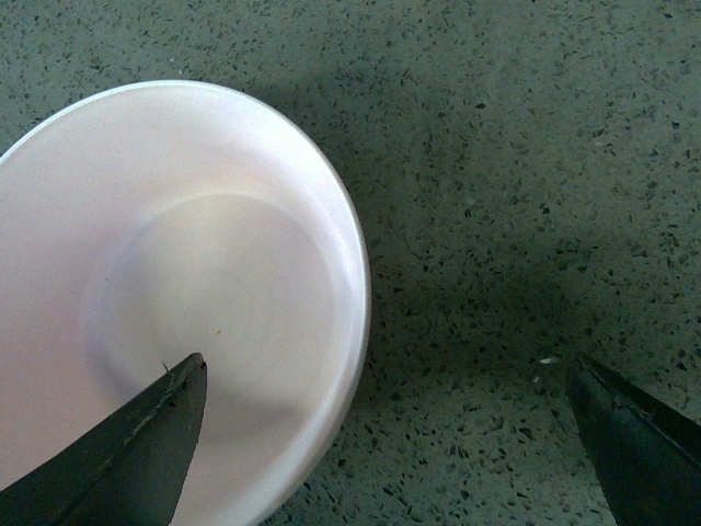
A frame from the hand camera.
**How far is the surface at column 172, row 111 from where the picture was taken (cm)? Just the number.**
12.0

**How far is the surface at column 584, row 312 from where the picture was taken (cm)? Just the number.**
12.9

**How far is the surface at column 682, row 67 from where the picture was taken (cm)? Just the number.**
14.3

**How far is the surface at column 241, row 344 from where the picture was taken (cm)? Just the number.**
14.1

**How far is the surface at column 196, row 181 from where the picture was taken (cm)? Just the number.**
15.0

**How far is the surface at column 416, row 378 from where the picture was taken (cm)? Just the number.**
13.2

